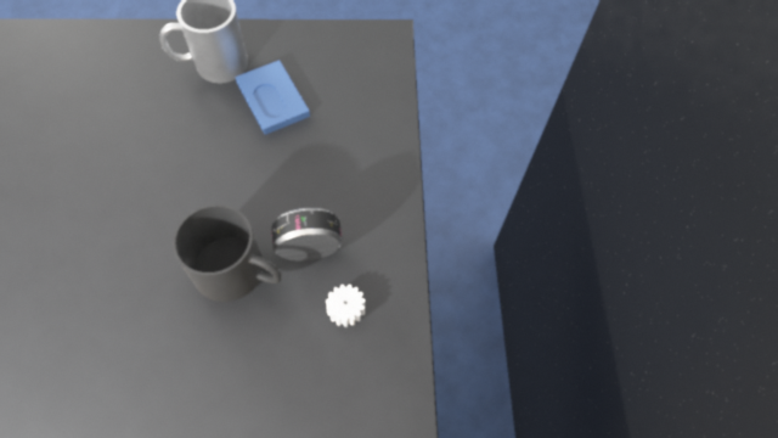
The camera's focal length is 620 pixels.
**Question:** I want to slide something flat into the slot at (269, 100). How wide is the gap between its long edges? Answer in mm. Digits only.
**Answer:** 34

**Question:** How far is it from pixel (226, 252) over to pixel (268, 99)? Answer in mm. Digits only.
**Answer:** 244

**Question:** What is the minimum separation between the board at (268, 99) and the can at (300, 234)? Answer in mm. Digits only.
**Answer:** 170

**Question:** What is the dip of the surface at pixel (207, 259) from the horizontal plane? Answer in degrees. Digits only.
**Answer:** 0

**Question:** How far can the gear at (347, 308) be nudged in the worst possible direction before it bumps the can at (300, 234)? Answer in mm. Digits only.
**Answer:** 46

